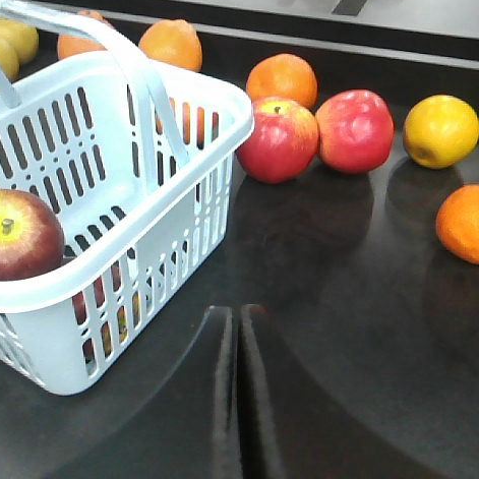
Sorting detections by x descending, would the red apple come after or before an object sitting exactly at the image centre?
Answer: before
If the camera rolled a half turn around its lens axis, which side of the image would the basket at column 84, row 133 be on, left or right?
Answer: right
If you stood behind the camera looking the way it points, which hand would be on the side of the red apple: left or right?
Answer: right
